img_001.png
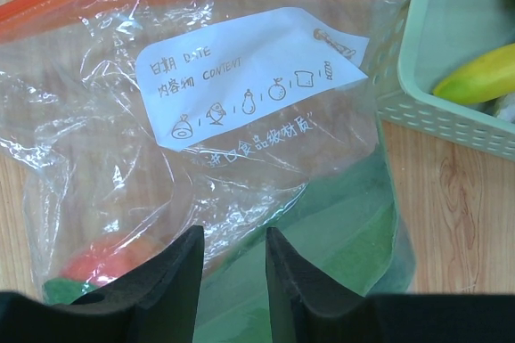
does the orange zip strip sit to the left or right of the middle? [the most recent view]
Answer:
left
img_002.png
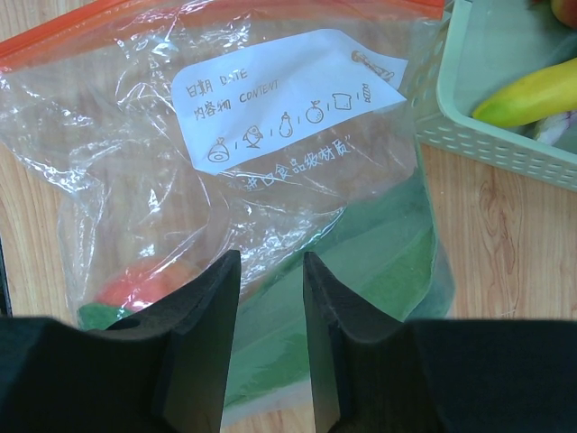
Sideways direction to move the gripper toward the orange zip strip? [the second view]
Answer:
left
